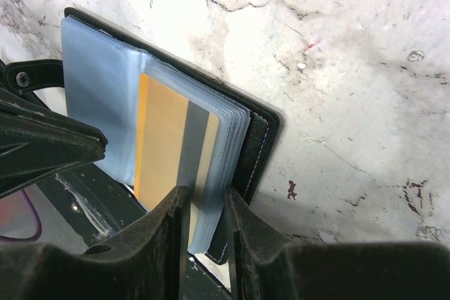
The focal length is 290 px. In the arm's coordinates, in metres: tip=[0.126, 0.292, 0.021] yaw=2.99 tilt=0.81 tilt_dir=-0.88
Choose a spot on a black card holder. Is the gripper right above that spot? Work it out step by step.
Black card holder: at (31, 76)
Spot straight below the gripper: (207, 192)
Error right in the picture ≈ -0.139 m
Error up in the picture ≈ 0.052 m
Picture right, in the arm's axes = (cos(yaw), sin(yaw)) = (cos(2.99), sin(2.99)) = (-0.989, 0.151)
Picture up, in the arm's axes = (-sin(yaw), cos(yaw)) = (-0.151, -0.989)
Move = error right × picture right + error up × picture up = -0.139 × (-0.989, 0.151) + 0.052 × (-0.151, -0.989) = (0.130, -0.072) m
Target = tip + move = (0.126, 0.292) + (0.130, -0.072) = (0.256, 0.220) m
Distance to move = √(0.130² + (-0.072)²) = 0.149 m
Lined up (within 0.02 m)? 0.149 ≥ 0.02, so no
